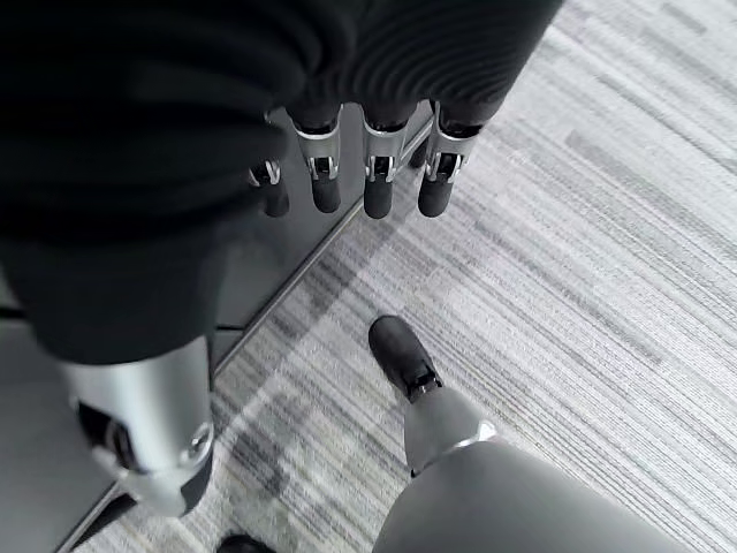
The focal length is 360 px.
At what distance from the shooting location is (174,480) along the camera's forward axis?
0.10 metres

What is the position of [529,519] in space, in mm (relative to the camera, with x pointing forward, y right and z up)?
(157, 77, -96)

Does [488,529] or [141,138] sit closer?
[141,138]

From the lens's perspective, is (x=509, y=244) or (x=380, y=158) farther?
(x=509, y=244)

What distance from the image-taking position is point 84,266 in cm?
5.6

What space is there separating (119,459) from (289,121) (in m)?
0.14

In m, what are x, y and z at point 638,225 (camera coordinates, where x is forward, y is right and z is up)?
(0.570, 0.452, 0.111)

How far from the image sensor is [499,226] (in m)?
0.58

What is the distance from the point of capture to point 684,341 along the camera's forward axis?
54.0 centimetres

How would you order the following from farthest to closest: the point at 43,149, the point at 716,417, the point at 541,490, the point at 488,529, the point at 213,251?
1. the point at 716,417
2. the point at 541,490
3. the point at 488,529
4. the point at 213,251
5. the point at 43,149

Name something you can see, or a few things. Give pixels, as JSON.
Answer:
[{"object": "striped grey floor", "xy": [599, 229]}]

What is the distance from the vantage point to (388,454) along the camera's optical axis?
0.54 meters

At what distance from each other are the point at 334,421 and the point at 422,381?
155 mm

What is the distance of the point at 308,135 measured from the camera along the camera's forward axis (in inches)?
4.77

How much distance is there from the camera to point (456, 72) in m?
0.07

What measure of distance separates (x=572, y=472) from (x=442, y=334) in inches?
10.34

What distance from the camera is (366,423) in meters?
0.55

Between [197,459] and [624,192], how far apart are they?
70.8cm
